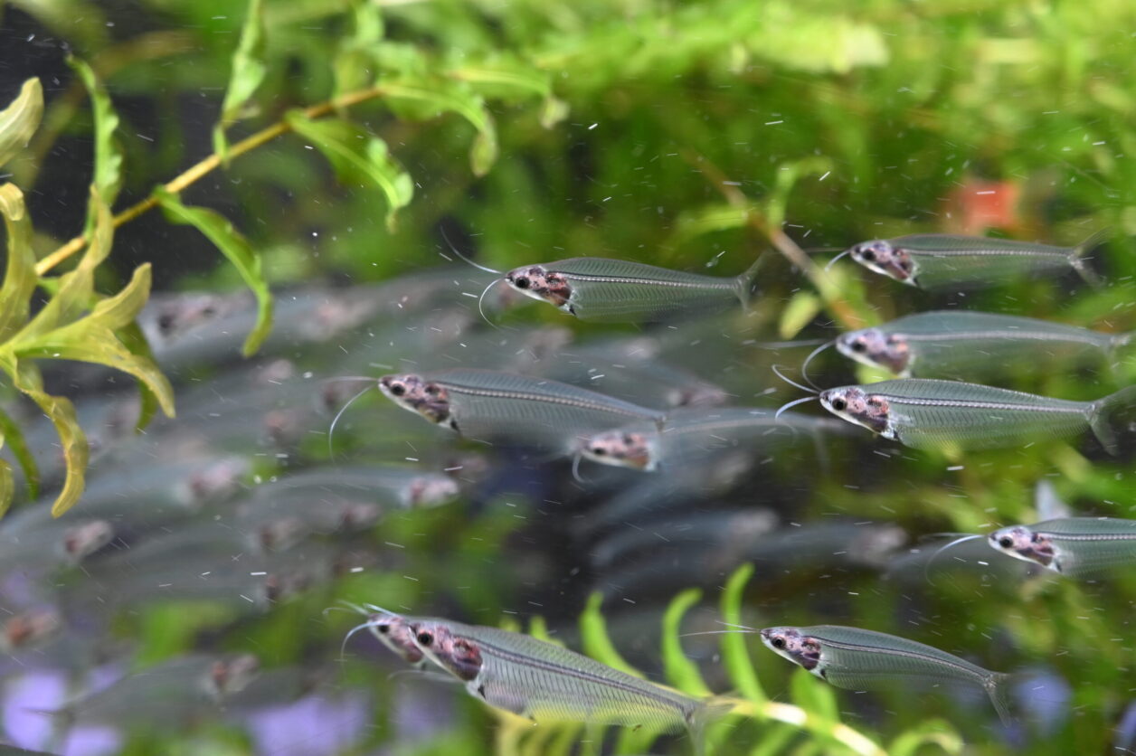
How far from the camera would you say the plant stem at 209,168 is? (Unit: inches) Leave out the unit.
10
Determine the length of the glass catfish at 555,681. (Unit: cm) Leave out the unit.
7
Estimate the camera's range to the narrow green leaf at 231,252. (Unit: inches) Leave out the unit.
10
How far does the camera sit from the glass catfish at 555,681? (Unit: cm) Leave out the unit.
26
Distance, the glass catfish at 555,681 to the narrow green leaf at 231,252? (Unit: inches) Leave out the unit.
4
